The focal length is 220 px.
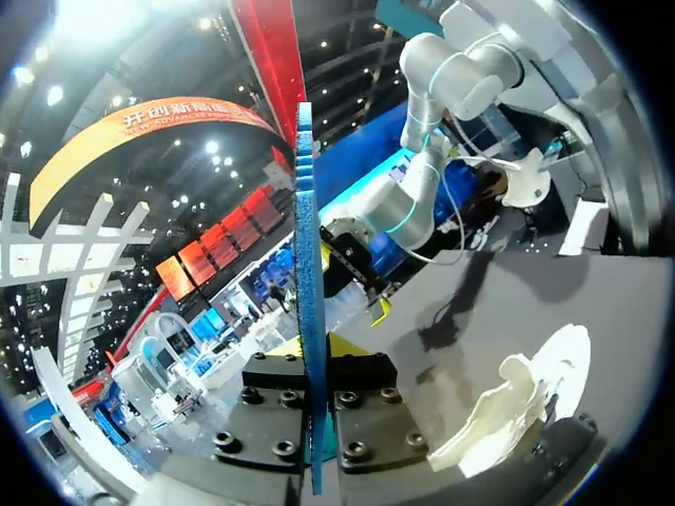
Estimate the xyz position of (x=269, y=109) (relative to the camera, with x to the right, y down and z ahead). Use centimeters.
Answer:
(-153.7, -364.3, 468.1)

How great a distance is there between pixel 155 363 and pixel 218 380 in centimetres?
200.6

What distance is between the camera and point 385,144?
7.473ft

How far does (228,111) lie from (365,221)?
4.989 meters

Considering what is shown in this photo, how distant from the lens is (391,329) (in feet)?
2.280

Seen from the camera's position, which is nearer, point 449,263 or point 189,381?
point 449,263

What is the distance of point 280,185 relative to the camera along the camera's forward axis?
6.514 m

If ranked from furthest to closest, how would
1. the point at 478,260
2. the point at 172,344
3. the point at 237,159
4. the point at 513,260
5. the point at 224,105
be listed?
1. the point at 237,159
2. the point at 172,344
3. the point at 224,105
4. the point at 478,260
5. the point at 513,260

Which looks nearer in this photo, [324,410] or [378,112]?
[324,410]

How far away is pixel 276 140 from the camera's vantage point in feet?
18.001

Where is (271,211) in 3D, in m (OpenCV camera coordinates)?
(-1.762, -1.241, 6.511)

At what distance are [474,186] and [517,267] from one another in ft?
10.374

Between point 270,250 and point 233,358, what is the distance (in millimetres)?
3345

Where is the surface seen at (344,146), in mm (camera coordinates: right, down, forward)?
(158, -1175, 2267)

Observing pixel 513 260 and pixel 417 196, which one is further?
pixel 513 260

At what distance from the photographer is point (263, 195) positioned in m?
6.489

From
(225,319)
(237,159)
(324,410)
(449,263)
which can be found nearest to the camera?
(324,410)

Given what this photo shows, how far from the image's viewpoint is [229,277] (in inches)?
247.59

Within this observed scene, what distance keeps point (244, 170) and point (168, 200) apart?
2.321 metres

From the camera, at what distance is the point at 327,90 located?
4.903 metres

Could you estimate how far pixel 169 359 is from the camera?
13.019 ft

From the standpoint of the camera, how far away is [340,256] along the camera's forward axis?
31.0 centimetres

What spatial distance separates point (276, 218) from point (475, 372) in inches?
260.21
